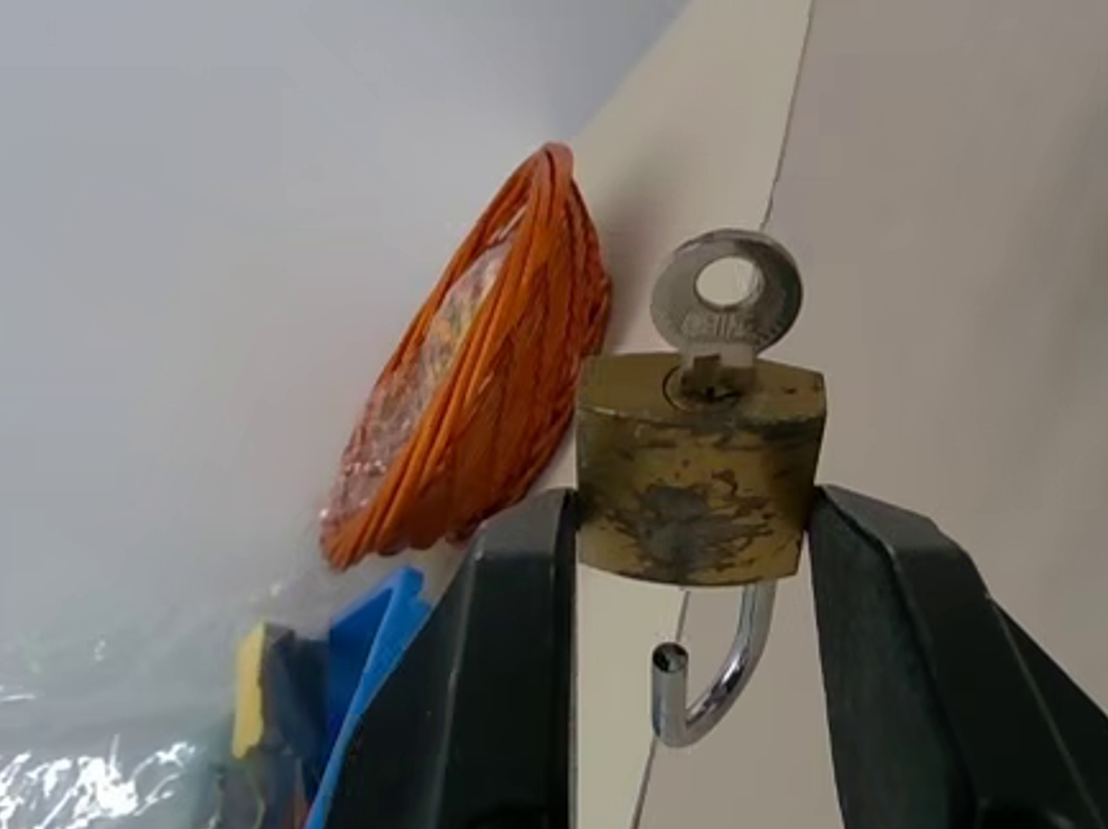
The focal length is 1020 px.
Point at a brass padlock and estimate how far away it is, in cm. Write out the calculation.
Position in the image: (702, 464)
Edge pixels: (666, 585), (737, 231)
Size in the image = sqrt((737 - 666)^2 + (585 - 231)^2) = 361 px
Physical size ≈ 3.6 cm
Distance = focal length * physical size / size in the image = 1020 * 3.6 / 361 = 10.2 cm
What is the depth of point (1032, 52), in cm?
29.7
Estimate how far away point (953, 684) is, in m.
0.07
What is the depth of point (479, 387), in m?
0.47
